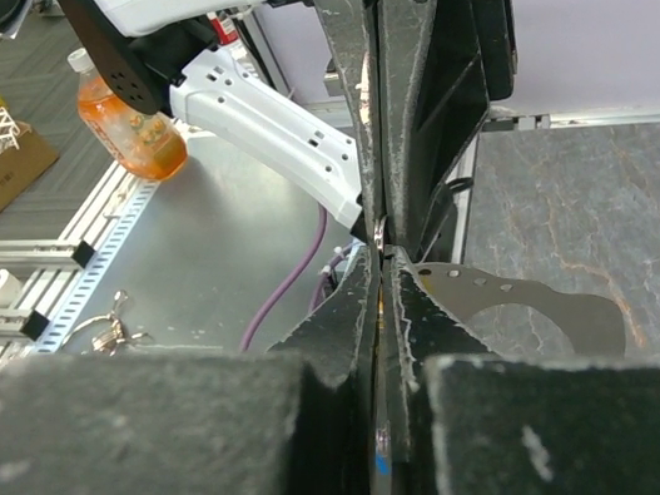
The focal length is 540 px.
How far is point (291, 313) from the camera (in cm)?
58.1
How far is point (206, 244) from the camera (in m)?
0.69
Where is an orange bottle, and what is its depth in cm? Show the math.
Location: (129, 132)
Edges: (79, 87), (178, 169)
Apparent span = √((178 − 79)² + (169 − 87)²) = 129 px
Real span ≈ 16.7 cm
Depth = focal length × real span / apparent span = 540 × 16.7 / 129 = 69.9 cm
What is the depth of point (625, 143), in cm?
62.5
